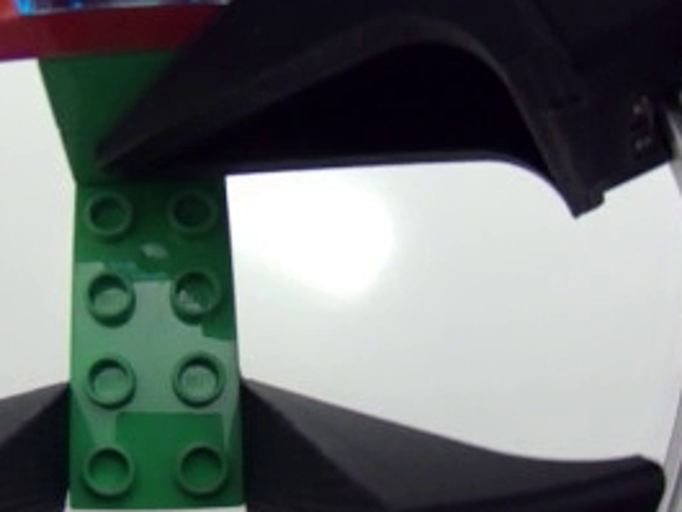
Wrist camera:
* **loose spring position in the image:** not visible
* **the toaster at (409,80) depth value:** toaster not found
